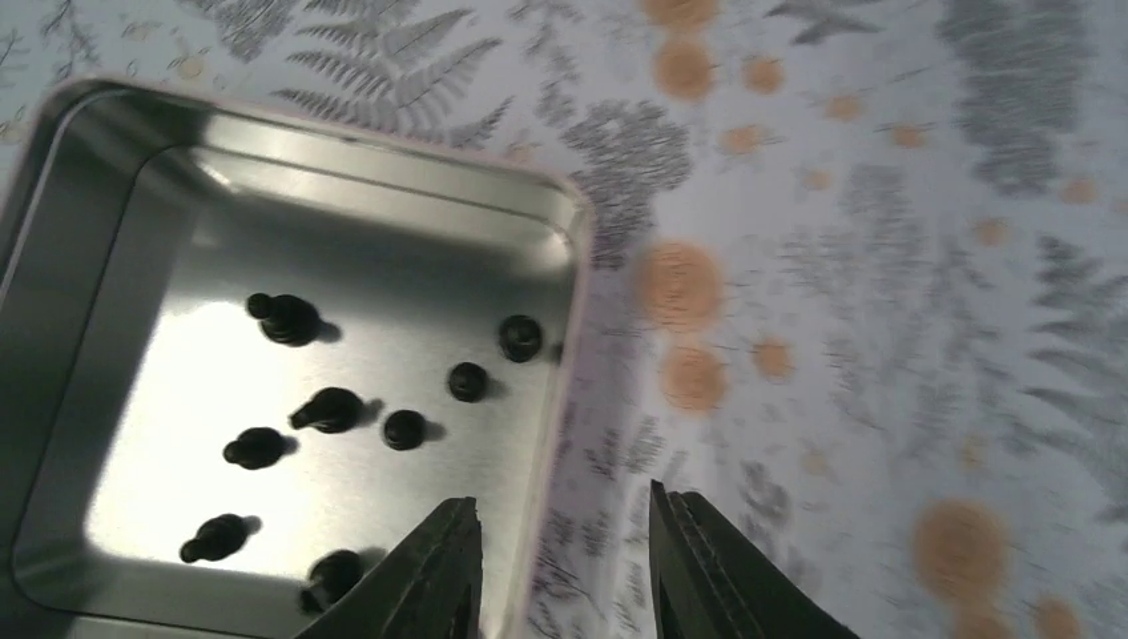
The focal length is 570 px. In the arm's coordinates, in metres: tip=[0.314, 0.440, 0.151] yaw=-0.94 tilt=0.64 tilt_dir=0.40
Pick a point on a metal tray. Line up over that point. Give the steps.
Metal tray: pixel (189, 200)
Going straight down, the gripper lands at: (525, 468)
Offset right in the picture ≈ -0.137 m
Offset up in the picture ≈ 0.107 m
Picture right, in the arm's axes = (cos(yaw), sin(yaw)) = (cos(-0.94), sin(-0.94)) = (0.590, -0.808)
Picture up, in the arm's axes = (-sin(yaw), cos(yaw)) = (0.808, 0.590)
Move = offset right × picture right + offset up × picture up = -0.137 × (0.590, -0.808) + 0.107 × (0.808, 0.590) = (0.006, 0.174) m
New position = tip + move = (0.314, 0.440) + (0.006, 0.174) = (0.320, 0.614) m
Distance to move = √(0.006² + 0.174²) = 0.174 m
Already lined up (within 0.02 m)? 0.174 ≥ 0.02, so no
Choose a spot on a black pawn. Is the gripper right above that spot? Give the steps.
Black pawn: pixel (287, 316)
Going straight down, the gripper lands at: (525, 468)
Offset right in the picture ≈ -0.090 m
Offset up in the picture ≈ 0.057 m
Picture right, in the arm's axes = (cos(yaw), sin(yaw)) = (cos(-0.94), sin(-0.94)) = (0.590, -0.808)
Picture up, in the arm's axes = (-sin(yaw), cos(yaw)) = (0.808, 0.590)
Move = offset right × picture right + offset up × picture up = -0.090 × (0.590, -0.808) + 0.057 × (0.808, 0.590) = (-0.007, 0.106) m
New position = tip + move = (0.314, 0.440) + (-0.007, 0.106) = (0.307, 0.546) m
Distance to move = √((-0.007)² + 0.106²) = 0.106 m
Lined up (within 0.02 m)? 0.106 ≥ 0.02, so no
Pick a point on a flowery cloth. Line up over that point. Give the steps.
Flowery cloth: pixel (844, 159)
Going straight down, the gripper lands at: (525, 468)
Offset right in the picture ≈ 0.153 m
Offset up in the picture ≈ 0.143 m
Picture right, in the arm's axes = (cos(yaw), sin(yaw)) = (cos(-0.94), sin(-0.94)) = (0.590, -0.808)
Picture up, in the arm's axes = (-sin(yaw), cos(yaw)) = (0.808, 0.590)
Move = offset right × picture right + offset up × picture up = 0.153 × (0.590, -0.808) + 0.143 × (0.808, 0.590) = (0.206, -0.039) m
New position = tip + move = (0.314, 0.440) + (0.206, -0.039) = (0.520, 0.401) m
Distance to move = √(0.206² + (-0.039)²) = 0.210 m
Already lined up (within 0.02 m)? 0.210 ≥ 0.02, so no
